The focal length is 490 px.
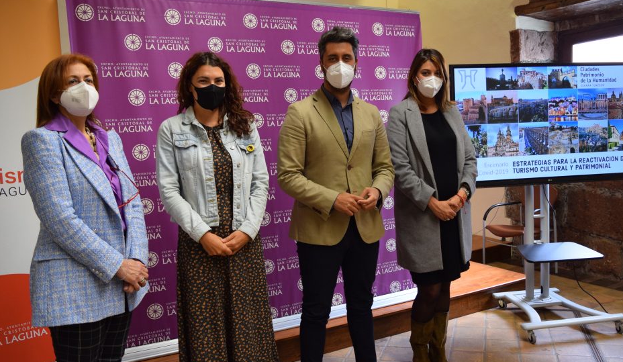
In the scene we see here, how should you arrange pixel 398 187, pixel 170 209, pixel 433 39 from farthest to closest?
1. pixel 433 39
2. pixel 398 187
3. pixel 170 209

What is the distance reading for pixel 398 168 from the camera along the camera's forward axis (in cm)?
248

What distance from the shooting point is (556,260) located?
116 inches

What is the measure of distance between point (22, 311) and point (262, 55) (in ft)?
6.38

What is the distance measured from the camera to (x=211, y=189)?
6.93 ft

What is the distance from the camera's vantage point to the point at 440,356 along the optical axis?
2.62 metres

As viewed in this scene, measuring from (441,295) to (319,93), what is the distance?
48.9 inches

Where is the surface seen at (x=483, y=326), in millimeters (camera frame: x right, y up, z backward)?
(1167, -991, -3293)

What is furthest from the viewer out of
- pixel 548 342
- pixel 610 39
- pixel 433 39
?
pixel 433 39

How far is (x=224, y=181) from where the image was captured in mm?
2147

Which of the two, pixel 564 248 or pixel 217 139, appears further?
pixel 564 248

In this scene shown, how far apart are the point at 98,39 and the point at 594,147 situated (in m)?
3.16

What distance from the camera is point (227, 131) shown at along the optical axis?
221cm

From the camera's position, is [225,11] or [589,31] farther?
[589,31]

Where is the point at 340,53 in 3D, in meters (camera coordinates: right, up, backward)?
(0.13, 0.59, -2.27)

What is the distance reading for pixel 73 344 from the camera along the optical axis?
171 cm

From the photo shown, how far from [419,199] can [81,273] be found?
4.96 ft

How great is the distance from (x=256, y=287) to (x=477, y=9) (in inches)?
167

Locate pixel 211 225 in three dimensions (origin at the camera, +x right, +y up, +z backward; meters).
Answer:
(-0.43, -0.19, -2.09)

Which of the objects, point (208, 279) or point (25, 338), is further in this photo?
point (25, 338)

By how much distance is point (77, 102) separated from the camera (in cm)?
178

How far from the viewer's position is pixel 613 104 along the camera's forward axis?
3283 millimetres

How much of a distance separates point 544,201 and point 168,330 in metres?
2.63
